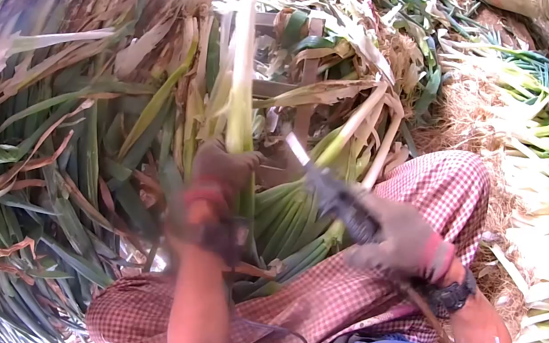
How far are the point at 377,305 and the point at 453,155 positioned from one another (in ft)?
0.814

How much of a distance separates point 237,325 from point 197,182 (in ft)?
0.699

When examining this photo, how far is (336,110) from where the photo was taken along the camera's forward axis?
639 millimetres

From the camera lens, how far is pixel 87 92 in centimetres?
38.9

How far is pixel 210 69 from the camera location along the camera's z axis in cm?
53.3

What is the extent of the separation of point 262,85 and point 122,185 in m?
0.356

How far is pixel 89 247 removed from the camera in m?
0.404

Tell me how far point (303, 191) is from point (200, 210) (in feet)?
0.757

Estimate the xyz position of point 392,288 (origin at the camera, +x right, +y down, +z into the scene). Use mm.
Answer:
(168, 155, 332)

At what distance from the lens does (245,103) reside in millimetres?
436

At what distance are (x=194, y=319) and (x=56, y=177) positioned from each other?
327 mm

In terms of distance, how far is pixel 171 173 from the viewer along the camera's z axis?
19.52 inches

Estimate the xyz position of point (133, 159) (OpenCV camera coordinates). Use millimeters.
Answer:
(-268, -29, 482)

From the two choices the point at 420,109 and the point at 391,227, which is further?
the point at 420,109

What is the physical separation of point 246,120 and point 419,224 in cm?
29.2

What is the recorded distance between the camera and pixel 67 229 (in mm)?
364

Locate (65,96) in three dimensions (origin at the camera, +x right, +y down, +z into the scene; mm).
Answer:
(-344, -142, 356)

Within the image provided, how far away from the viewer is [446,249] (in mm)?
262

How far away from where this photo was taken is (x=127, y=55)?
445mm
